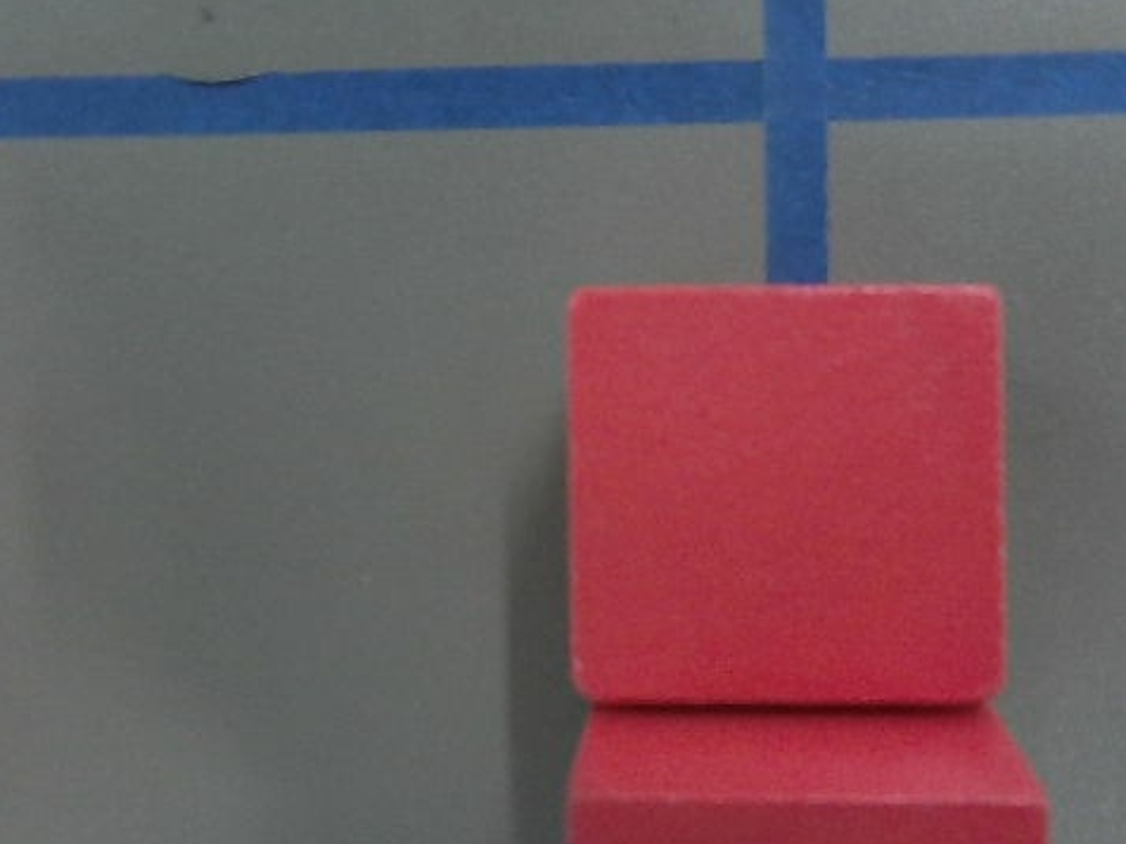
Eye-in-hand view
What's the block seen at (785, 463)'s width?
5.1 cm
Depth of the block seen at (785, 463) from the viewer?
13.0 cm
